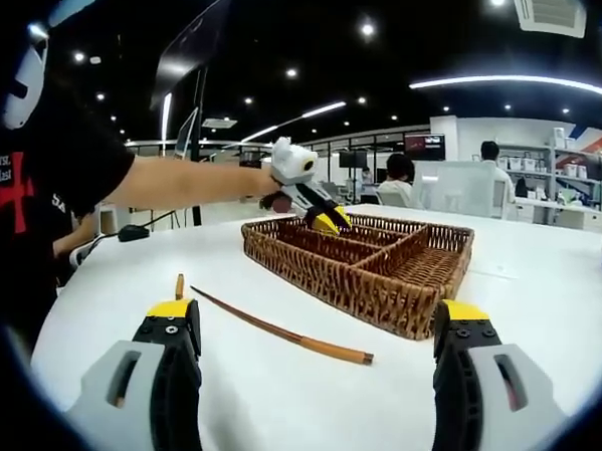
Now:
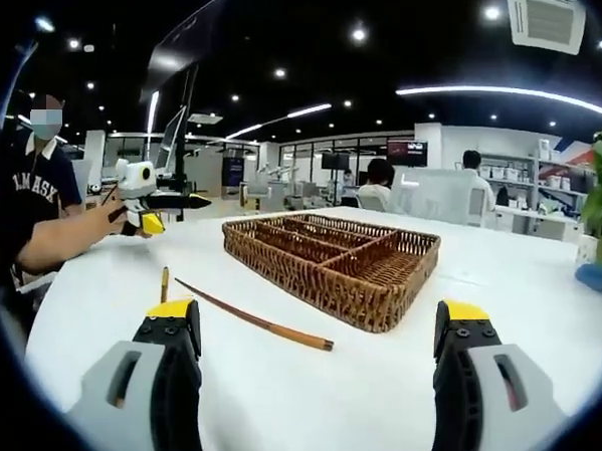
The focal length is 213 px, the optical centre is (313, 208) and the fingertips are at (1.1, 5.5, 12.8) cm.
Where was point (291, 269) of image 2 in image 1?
[321, 272]
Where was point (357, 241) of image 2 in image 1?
[386, 238]
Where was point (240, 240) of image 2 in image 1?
[261, 242]
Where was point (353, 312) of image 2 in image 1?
[393, 318]
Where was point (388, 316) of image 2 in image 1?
[432, 321]
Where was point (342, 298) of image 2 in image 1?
[380, 303]
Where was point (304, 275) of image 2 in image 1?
[335, 279]
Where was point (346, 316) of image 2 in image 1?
[384, 323]
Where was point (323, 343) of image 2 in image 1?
[362, 356]
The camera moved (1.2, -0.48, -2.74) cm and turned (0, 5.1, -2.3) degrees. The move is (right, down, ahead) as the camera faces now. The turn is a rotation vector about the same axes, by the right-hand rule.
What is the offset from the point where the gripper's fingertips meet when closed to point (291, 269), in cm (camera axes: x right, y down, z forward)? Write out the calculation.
In image 1: (321, 272)
Lens distortion: small
Corrected for the turn = (321, 272) rotated by (0, -5.1, 2.3) degrees = (299, 272)
Parallax in x = 299 - 291 = 8 px, too small to triangulate
Estimated depth ≈ 24.6 cm
Right of the camera ≈ -2.6 cm
Down from the camera ≈ 7.3 cm
Offset = (right, down, depth) - fingertips = (-2.6, 7.3, 24.6) - (1.1, 5.5, 12.8) = (-3.7, 1.8, 11.8) cm
Would the fingertips close on that exact spot? no
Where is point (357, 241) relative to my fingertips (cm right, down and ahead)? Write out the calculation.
In image 1: (386, 238)
Lens distortion: small
Corrected for the turn = (386, 238) rotated by (0, -5.1, 2.3) degrees = (364, 240)
Parallax in x = 364 - 357 = 7 px, too small to triangulate
Estimated depth ≈ 37.6 cm
Right of the camera ≈ 7.9 cm
Down from the camera ≈ 6.0 cm
Offset = (right, down, depth) - fingertips = (7.9, 6.0, 37.6) - (1.1, 5.5, 12.8) = (6.8, 0.5, 24.8) cm
Would the fingertips close on that exact spot? no
